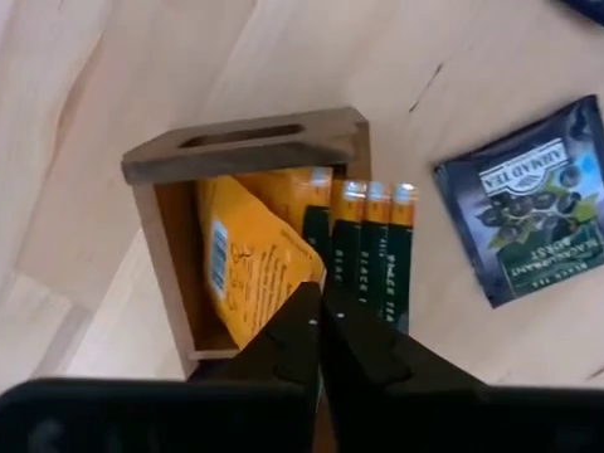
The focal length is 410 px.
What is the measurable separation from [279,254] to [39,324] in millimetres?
173

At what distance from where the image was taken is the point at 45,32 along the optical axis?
0.155m

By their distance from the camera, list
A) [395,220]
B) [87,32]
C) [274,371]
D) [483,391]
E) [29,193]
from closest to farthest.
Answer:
[483,391], [274,371], [395,220], [87,32], [29,193]

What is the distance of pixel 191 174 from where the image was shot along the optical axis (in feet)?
0.352

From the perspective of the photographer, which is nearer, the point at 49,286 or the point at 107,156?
the point at 107,156

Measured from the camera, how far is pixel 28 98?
0.164 metres

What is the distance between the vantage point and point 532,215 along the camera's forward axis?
7.18 inches

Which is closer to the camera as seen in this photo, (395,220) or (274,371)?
(274,371)

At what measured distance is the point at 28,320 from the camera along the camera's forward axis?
20.7 cm

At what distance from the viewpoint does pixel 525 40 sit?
0.160 metres

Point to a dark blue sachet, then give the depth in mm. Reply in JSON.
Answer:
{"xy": [536, 200], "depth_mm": 180}

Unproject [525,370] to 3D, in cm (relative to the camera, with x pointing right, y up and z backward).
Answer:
(11.6, -7.5, -22.0)

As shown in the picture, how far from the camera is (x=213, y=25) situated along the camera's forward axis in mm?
156

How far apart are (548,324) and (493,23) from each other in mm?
143

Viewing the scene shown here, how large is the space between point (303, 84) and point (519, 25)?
0.271 feet

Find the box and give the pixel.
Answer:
(167, 189)

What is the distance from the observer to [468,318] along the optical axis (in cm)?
20.8

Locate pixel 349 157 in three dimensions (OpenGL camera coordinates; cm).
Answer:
(1.2, 1.7, -10.4)

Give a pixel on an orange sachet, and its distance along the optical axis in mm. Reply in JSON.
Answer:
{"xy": [257, 272], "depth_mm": 120}

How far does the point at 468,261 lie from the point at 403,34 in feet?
0.341
